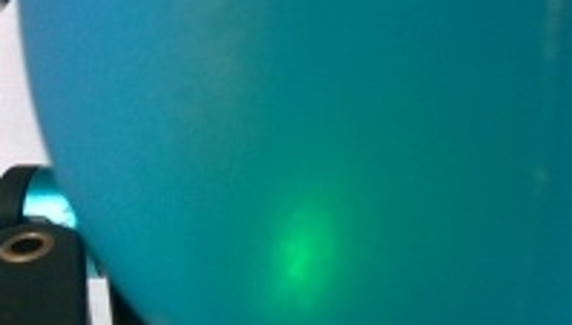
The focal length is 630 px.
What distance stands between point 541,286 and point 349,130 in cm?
2.2

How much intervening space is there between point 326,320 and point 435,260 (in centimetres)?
1.2

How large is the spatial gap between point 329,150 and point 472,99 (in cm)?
1.3

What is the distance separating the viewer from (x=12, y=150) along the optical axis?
0.918 ft

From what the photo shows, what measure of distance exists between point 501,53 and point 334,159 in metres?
0.016

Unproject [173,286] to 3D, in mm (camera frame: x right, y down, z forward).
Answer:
(-12, 13, 68)

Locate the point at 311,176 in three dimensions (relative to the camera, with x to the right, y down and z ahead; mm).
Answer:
(2, 1, 56)

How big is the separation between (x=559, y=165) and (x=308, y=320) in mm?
27

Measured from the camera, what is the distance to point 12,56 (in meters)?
0.302

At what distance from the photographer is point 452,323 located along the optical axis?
59 millimetres

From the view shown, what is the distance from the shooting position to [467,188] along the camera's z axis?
0.175ft

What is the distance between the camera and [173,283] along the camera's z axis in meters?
0.068

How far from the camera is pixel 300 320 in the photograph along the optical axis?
0.204 ft

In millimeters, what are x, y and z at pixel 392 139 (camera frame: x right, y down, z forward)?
(9, -2, 53)

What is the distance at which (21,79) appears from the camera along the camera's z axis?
297 mm

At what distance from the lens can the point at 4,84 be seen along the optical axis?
0.295m

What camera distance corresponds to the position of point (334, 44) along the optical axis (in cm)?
5.2

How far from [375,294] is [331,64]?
0.071 feet
